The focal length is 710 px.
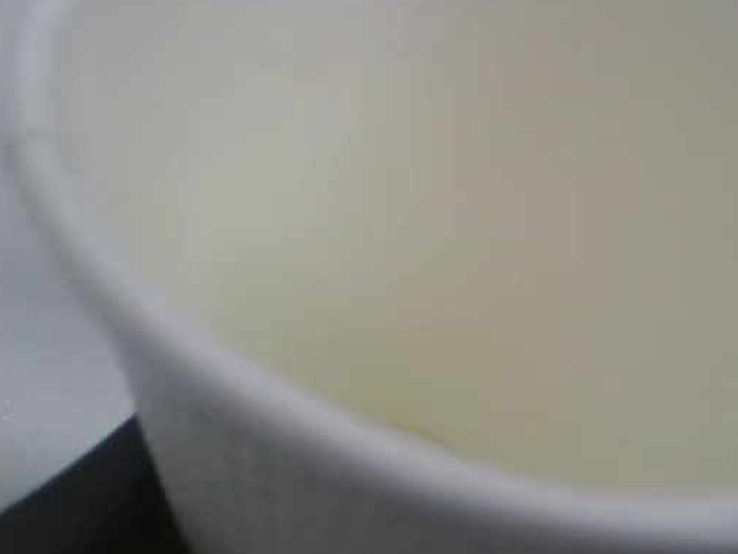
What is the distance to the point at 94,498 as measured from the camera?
7.6 centimetres

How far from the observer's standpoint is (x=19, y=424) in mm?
221

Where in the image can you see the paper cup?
(473, 247)

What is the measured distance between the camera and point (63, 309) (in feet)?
0.827

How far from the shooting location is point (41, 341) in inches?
9.52

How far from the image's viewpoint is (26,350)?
0.238m

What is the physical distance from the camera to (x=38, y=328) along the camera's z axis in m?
0.245

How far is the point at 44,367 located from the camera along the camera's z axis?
0.773 ft

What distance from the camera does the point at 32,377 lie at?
23.2 centimetres
